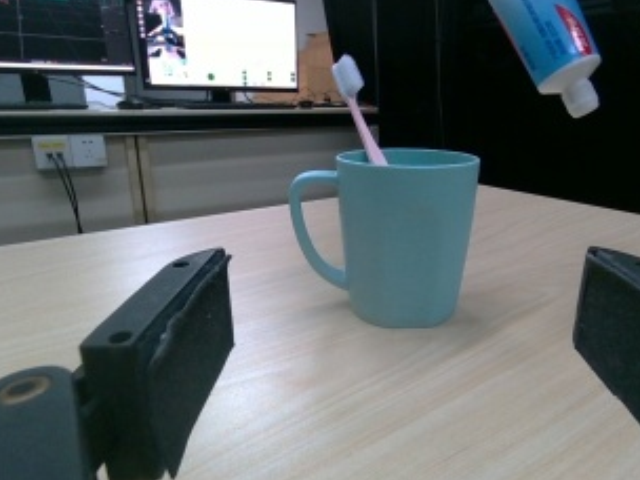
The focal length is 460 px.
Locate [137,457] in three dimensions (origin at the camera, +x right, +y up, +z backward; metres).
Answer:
(-0.026, -0.032, -0.068)

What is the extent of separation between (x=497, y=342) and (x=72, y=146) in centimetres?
134.3

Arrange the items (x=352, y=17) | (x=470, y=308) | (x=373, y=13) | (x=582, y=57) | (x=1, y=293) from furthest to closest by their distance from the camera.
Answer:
(x=352, y=17) → (x=373, y=13) → (x=1, y=293) → (x=470, y=308) → (x=582, y=57)

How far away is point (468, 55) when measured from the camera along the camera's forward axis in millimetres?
1558

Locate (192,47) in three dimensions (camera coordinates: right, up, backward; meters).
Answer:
(-0.461, 0.704, -1.715)

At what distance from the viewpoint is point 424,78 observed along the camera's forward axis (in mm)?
1516

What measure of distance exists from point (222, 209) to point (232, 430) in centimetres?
149.0

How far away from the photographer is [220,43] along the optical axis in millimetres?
1744

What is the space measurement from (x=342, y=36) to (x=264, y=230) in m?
1.41

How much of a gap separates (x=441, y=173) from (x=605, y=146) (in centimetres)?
119.5

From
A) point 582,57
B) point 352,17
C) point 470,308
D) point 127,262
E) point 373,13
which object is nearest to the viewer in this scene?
point 582,57

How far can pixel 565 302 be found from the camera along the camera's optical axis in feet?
1.01

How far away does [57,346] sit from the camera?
0.27m

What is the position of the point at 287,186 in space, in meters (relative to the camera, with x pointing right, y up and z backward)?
(-0.121, 0.205, -1.772)

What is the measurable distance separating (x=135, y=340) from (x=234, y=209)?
1.64 meters

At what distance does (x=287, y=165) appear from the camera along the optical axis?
5.725 feet

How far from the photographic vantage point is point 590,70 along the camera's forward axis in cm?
25.9

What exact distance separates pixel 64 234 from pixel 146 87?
0.64m

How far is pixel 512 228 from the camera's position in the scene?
49.0cm

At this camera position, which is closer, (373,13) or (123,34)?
(373,13)

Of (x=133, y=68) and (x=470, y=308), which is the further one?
(x=133, y=68)

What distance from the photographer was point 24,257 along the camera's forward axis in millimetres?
421
